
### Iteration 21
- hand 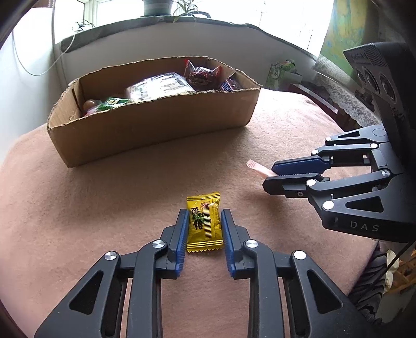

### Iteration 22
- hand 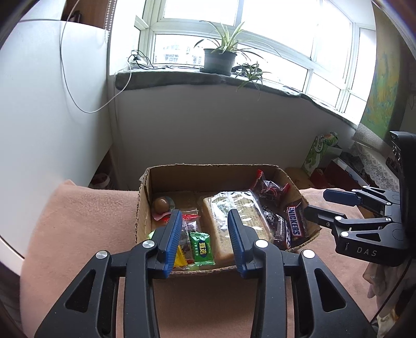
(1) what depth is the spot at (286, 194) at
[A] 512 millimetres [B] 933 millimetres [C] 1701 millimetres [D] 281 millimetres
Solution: [D]
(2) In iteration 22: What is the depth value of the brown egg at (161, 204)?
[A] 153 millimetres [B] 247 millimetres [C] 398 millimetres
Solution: [B]
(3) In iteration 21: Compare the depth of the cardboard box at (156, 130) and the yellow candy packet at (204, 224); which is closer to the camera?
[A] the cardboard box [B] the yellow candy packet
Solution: [B]
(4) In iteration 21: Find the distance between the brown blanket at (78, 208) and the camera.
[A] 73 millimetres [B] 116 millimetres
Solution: [B]
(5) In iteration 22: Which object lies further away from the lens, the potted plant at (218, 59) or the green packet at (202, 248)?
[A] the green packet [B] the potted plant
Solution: [B]
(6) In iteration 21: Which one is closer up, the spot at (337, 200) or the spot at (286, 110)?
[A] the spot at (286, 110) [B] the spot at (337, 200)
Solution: [B]
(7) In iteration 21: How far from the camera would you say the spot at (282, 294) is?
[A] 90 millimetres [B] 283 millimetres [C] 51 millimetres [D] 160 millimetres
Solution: [A]
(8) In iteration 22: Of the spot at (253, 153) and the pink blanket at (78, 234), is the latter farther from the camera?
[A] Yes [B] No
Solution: [B]
